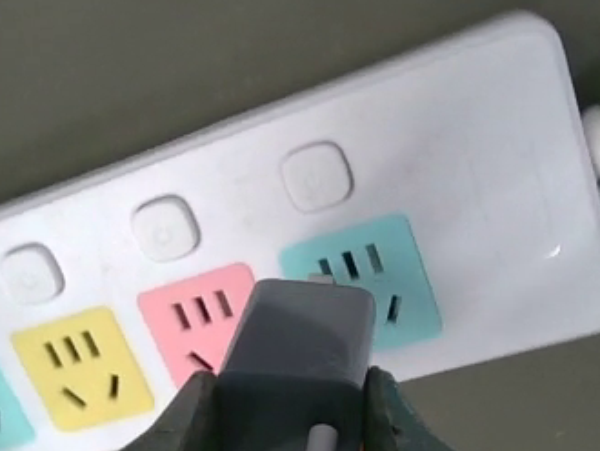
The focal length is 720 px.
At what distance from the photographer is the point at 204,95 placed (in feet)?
0.663

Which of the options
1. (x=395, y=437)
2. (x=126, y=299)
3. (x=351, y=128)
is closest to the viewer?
(x=395, y=437)

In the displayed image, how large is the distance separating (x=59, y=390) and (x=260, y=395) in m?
0.099

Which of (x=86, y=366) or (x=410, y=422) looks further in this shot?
(x=86, y=366)

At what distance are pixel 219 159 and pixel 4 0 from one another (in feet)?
0.268

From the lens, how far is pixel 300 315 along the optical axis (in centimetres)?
14.3

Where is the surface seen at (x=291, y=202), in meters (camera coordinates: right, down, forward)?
(-0.002, -0.005, 0.176)

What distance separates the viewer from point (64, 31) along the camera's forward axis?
20.3 centimetres

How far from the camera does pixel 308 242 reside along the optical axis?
0.586 feet

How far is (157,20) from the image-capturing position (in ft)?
0.651

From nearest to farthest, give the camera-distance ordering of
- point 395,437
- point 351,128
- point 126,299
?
point 395,437 → point 351,128 → point 126,299

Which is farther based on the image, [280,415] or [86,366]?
[86,366]

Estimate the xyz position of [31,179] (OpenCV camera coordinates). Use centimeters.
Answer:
(-8.1, -1.4, 21.7)

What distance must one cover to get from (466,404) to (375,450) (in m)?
0.122

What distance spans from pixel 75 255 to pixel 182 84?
2.18 inches

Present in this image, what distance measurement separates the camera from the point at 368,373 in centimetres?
13.4

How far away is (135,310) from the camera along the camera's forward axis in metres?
0.192

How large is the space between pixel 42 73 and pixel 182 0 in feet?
0.154

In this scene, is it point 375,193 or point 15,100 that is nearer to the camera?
point 375,193

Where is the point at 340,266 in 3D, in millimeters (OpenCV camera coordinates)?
(10, 10, 179)

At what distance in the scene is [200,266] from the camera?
0.608 feet

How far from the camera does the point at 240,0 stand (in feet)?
0.634

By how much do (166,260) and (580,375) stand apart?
0.416ft
